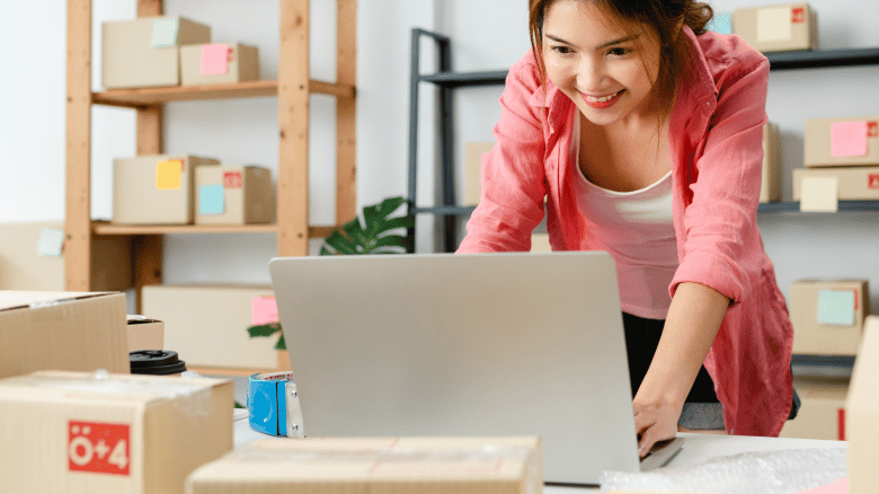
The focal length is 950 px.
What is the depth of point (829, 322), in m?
2.404
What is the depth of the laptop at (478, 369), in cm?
84.0
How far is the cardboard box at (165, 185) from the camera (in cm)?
304.1
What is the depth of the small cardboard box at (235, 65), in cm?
298.0
